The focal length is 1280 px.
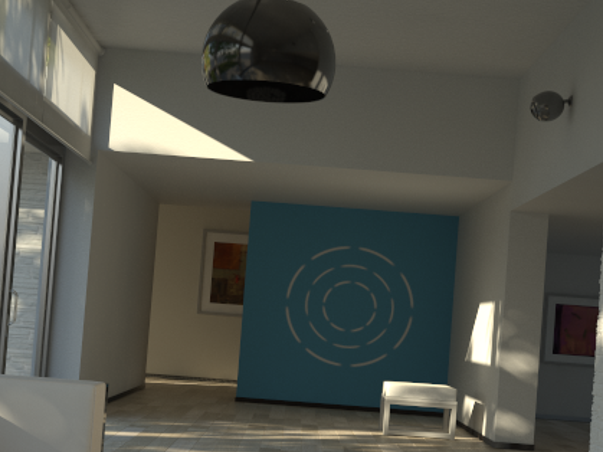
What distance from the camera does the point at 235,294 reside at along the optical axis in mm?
17732

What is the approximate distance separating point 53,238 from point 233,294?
7465mm

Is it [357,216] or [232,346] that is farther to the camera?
[232,346]

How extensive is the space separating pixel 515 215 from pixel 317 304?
12.6 ft

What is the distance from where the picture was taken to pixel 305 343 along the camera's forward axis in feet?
45.5

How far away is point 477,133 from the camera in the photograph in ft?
34.7

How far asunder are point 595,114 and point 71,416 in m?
4.65

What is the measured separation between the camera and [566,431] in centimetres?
1311

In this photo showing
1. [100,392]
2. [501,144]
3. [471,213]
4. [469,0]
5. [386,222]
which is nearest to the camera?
[100,392]

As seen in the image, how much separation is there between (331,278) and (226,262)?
13.4ft

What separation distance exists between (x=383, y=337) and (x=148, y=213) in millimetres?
2966

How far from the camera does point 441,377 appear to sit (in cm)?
1384

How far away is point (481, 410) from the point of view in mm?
11224

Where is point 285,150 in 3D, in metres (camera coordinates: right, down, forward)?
(-0.13, -0.62, 10.55)

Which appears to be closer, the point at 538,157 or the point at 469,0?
the point at 469,0

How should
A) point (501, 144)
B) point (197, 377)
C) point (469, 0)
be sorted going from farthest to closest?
point (197, 377), point (501, 144), point (469, 0)

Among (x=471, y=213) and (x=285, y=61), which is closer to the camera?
(x=285, y=61)

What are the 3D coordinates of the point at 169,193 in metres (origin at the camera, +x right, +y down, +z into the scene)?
(-1.44, -0.35, 13.89)

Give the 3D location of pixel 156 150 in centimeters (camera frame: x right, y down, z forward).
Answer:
(-120, -62, 1055)

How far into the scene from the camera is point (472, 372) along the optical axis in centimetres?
1196

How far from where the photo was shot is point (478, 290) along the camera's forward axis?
12.0 metres

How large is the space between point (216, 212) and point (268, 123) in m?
7.33

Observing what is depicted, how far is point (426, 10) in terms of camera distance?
28.3 feet
